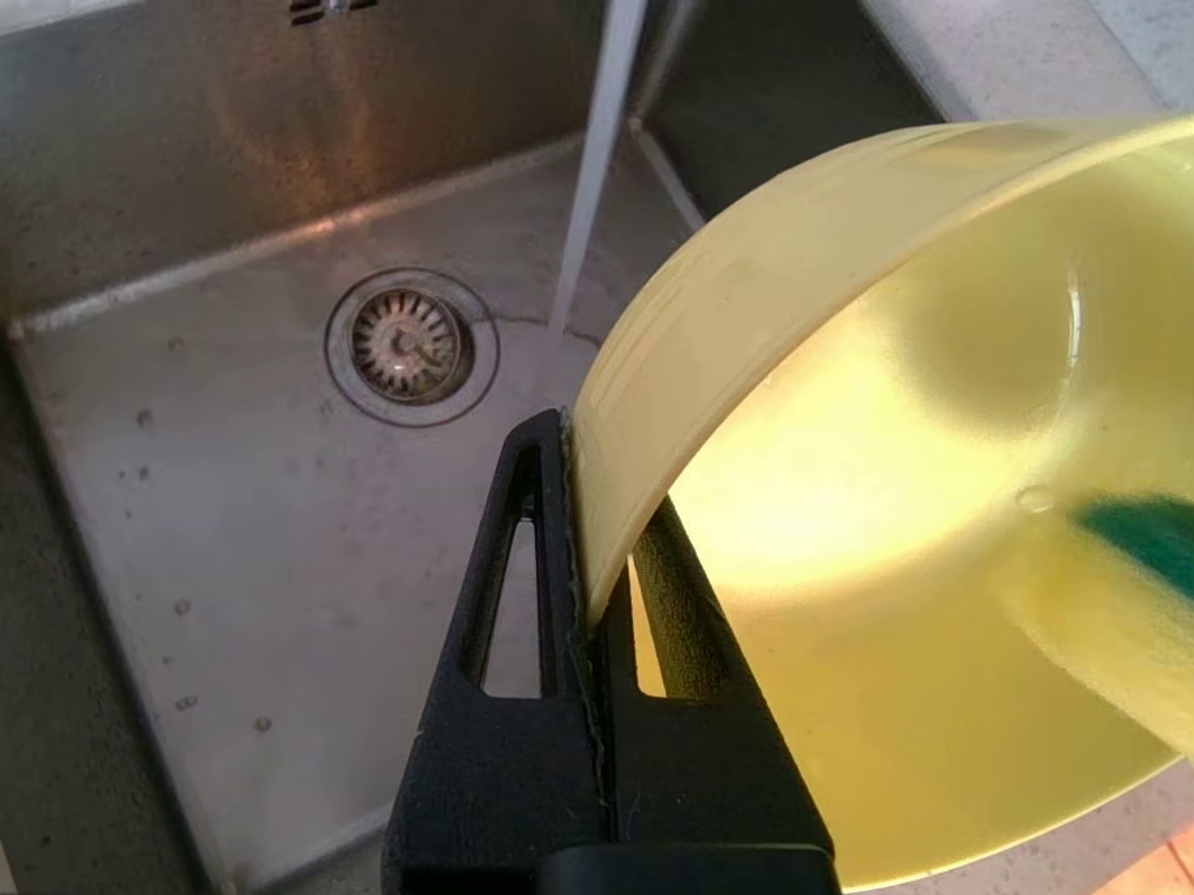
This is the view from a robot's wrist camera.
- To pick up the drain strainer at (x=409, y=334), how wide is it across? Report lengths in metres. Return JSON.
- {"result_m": 0.112}
